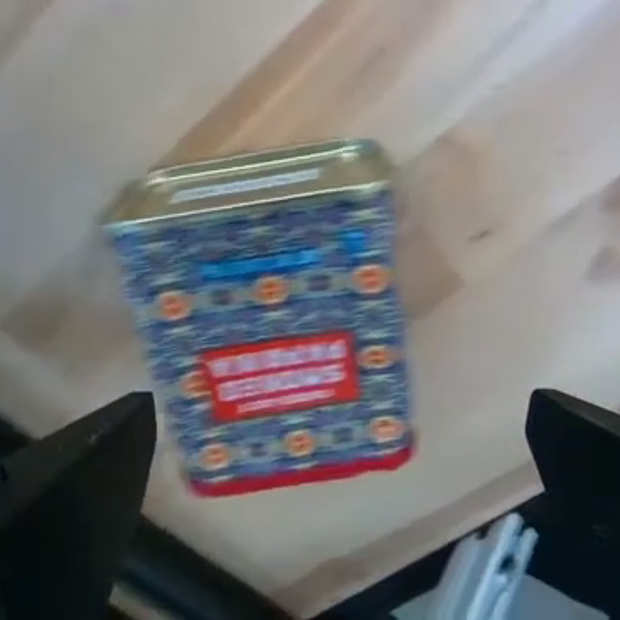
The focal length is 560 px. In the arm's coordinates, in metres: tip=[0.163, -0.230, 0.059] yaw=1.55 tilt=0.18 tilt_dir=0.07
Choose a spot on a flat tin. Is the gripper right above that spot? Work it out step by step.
Flat tin: pixel (260, 319)
Spot straight below the gripper: (335, 351)
Offset right in the image: about -0.016 m
Offset up in the image: about 0.009 m
Image right, in the arm's axes = (cos(yaw), sin(yaw)) = (cos(1.55), sin(1.55)) = (0.021, 1.000)
Image up, in the arm's axes = (-sin(yaw), cos(yaw)) = (-1.000, 0.021)
Move = offset right * image right + offset up * image up = -0.016 * (0.021, 1.000) + 0.009 * (-1.000, 0.021) = (-0.009, -0.016) m
New position = tip + move = (0.163, -0.230) + (-0.009, -0.016) = (0.154, -0.246) m
Distance to move = sqrt((-0.009)^2 + (-0.016)^2) = 0.018 m
Lined up (within 0.02 m)? 0.018 < 0.02, so yes
